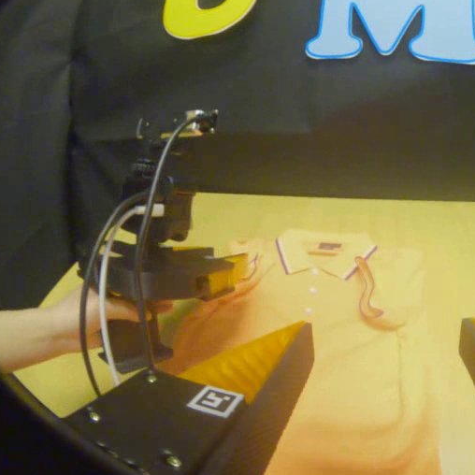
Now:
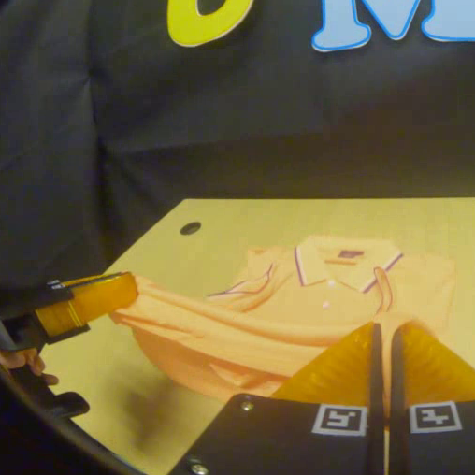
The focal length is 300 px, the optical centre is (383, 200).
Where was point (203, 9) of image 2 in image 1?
[203, 3]
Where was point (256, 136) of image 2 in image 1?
[238, 133]
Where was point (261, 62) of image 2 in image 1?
[253, 61]
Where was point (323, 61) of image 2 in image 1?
[313, 67]
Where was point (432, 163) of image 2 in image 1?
[401, 168]
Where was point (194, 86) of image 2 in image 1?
[182, 78]
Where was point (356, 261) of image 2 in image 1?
[336, 252]
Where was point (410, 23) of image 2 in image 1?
[400, 41]
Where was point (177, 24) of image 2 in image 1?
[173, 15]
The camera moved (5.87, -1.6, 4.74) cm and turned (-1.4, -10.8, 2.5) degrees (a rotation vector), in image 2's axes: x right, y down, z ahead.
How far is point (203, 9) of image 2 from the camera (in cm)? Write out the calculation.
Match in image 1: (203, 3)
Lens distortion: too large to triangulate
Estimated depth: about 43.2 cm
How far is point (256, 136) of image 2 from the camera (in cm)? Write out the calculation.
Match in image 1: (238, 133)
Lens distortion: too large to triangulate
Estimated depth: about 57.7 cm
